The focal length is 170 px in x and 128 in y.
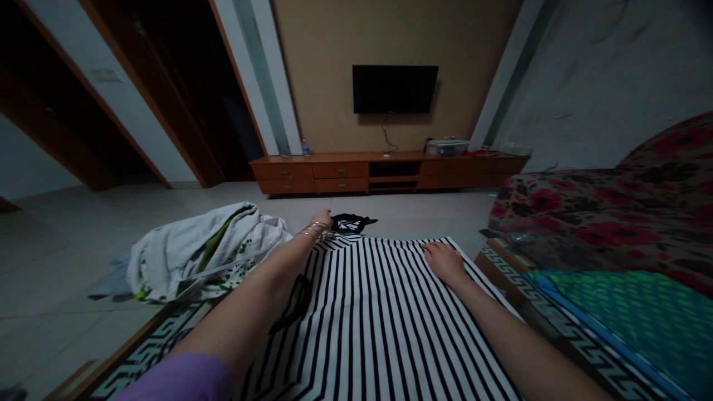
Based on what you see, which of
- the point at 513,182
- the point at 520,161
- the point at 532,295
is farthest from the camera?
the point at 520,161

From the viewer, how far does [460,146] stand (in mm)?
1686

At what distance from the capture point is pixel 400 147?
1.910m

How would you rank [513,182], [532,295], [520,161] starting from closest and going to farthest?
[532,295], [513,182], [520,161]

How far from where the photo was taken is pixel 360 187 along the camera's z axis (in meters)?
1.731

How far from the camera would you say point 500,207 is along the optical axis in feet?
3.299

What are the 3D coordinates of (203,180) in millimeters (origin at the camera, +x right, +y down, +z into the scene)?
(-2030, -449, 2268)

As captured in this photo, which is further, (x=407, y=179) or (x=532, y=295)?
(x=407, y=179)

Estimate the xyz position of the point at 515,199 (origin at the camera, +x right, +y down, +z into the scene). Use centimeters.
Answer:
(80.0, -4.4, 88.6)

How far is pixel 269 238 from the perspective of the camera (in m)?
0.453

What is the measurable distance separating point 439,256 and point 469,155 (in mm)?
1771

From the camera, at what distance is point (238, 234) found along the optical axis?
1.354 feet

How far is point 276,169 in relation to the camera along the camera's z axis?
5.303 ft

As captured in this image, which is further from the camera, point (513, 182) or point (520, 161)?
point (520, 161)

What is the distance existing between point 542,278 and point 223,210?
77.9cm

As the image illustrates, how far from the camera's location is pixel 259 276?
0.241 meters

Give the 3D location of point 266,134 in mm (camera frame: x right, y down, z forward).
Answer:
(-901, -920, 1680)

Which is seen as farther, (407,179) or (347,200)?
(347,200)

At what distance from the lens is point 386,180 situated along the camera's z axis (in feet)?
5.507

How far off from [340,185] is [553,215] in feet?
4.617

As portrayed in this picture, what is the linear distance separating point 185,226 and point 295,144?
64.40 inches

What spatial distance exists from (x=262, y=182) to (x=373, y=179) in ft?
3.547

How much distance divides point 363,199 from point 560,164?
5.666ft
